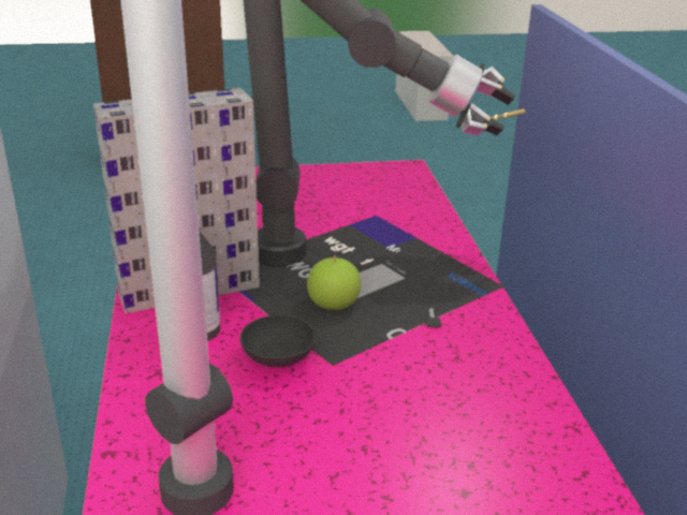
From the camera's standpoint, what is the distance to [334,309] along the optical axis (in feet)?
3.903

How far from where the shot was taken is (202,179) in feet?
3.739

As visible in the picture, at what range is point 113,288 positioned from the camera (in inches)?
108.79

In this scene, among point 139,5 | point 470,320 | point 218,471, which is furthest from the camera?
point 470,320

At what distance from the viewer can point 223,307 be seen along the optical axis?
47.72 inches

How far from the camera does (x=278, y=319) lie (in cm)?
113.7

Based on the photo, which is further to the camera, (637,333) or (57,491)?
(57,491)

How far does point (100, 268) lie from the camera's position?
2872 millimetres

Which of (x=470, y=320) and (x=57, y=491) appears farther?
(x=57, y=491)

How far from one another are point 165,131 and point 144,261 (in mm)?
526

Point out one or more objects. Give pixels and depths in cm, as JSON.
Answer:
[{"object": "bowl", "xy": [278, 340], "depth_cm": 113.2}]

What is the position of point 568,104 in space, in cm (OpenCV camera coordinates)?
(39.9, -27.1, 146.4)

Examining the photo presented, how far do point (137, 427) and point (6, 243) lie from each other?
2.394 feet

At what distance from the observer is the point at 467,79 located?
118.3 centimetres

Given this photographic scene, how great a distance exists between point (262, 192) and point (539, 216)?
2.066ft

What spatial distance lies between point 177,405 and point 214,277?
0.335m

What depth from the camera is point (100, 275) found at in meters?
2.834

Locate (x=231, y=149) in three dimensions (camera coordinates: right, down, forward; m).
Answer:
(-0.154, -0.148, 1.136)
